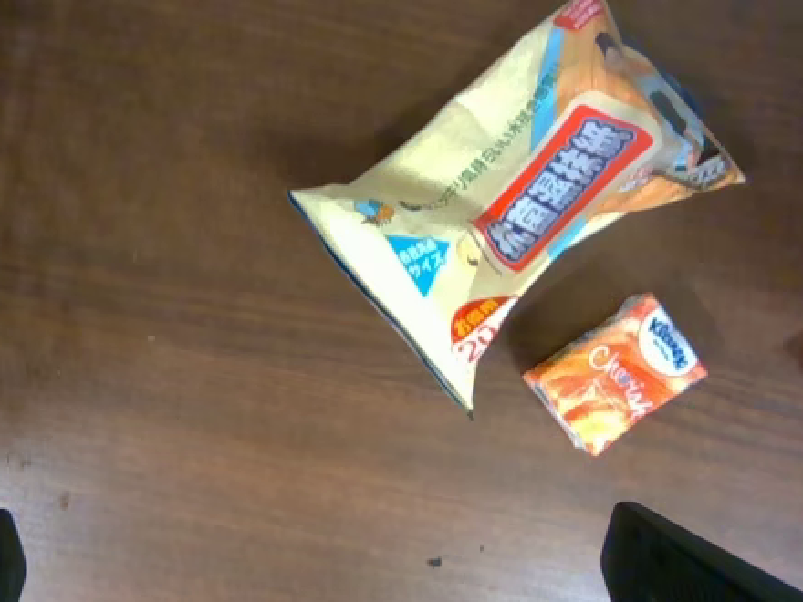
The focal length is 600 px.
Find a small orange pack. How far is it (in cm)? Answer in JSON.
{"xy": [630, 365], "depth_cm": 29.7}
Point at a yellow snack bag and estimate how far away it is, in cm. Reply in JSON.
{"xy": [568, 145], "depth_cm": 28.1}
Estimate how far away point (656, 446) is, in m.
0.333
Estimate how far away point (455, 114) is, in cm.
31.0
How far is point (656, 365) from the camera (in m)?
0.296
